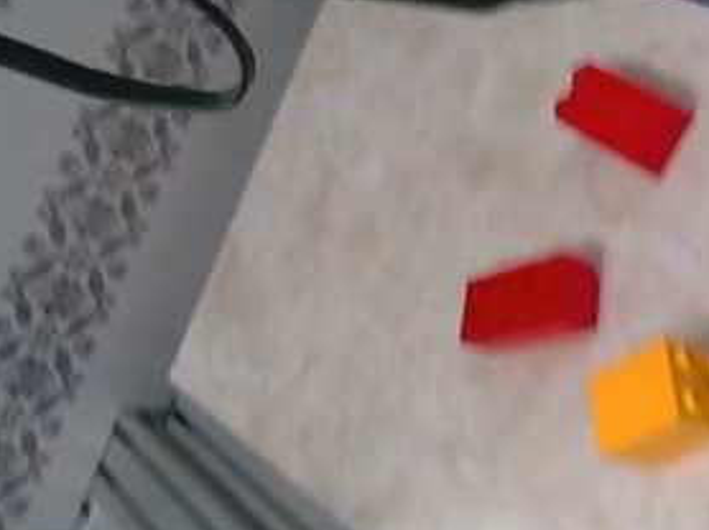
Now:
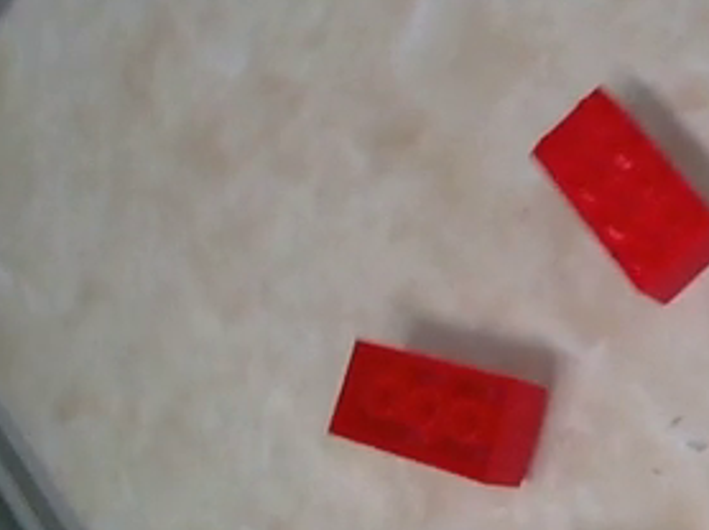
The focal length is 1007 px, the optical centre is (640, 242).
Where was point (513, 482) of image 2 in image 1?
[585, 331]
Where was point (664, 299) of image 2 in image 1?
[658, 176]
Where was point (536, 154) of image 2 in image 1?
[562, 125]
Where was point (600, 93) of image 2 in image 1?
[590, 66]
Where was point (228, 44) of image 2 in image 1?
[371, 164]
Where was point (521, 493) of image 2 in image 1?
[594, 339]
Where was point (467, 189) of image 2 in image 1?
[529, 174]
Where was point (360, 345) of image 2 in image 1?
[469, 287]
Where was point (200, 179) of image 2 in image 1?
[367, 253]
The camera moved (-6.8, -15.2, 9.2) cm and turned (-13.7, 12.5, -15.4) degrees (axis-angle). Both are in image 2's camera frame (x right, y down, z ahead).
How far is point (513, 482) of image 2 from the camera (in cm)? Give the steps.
Same point in image 1: (585, 331)
Lens distortion: small
Corrected for the turn = (585, 331) rotated by (13.7, -12.5, 15.4) degrees = (369, 40)
Shift in y = 40 - 482 = -442 px
Pixels from centre = 40 - 242 = -202 px
Depth = (focal length · move down - pixels from centre · move ahead) / shift = (1007 · (-15.2) - (-202) · 9.2) / (-442) = (-15306.4 - (-1858.4)) / (-442) = -13448 / (-442) = 30.4 cm
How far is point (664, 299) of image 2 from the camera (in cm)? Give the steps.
Same point in image 1: (658, 176)
Lens distortion: small
Corrected for the turn = (658, 176) rotated by (13.7, -12.5, 15.4) degrees = (485, -99)
Shift in y = -99 - 299 = -398 px
Pixels from centre = -99 - 242 = -341 px
Depth = (focal length · move down - pixels from centre · move ahead) / shift = (1007 · (-15.2) - (-341) · 9.2) / (-398) = (-15306.4 - (-3137.2)) / (-398) = -12169.2 / (-398) = 30.6 cm
